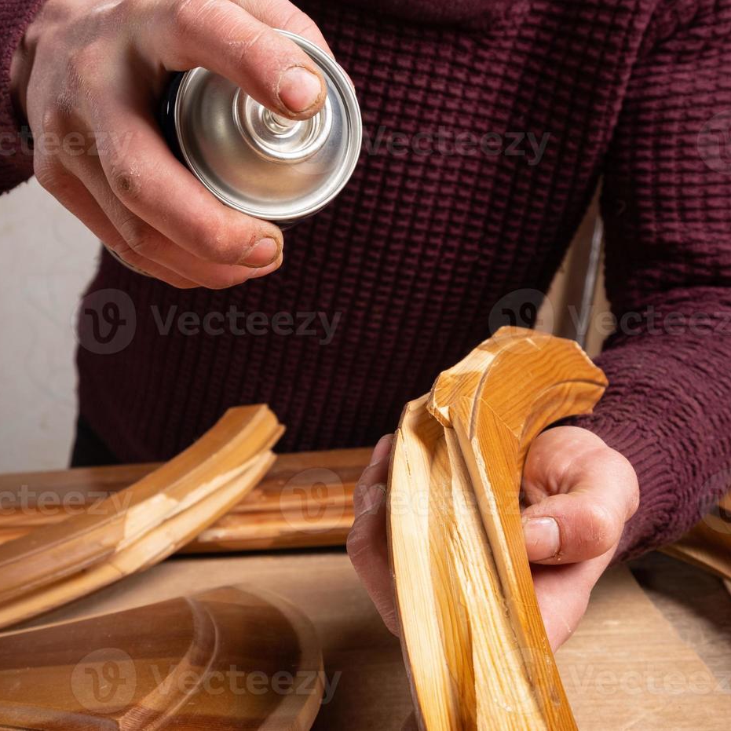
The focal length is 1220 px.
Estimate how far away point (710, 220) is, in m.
0.625
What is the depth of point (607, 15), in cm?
62.8
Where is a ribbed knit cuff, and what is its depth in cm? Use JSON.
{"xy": [645, 472], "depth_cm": 51.8}
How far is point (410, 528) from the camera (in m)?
0.400
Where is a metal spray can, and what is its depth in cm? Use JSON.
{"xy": [263, 141], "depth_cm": 41.2}
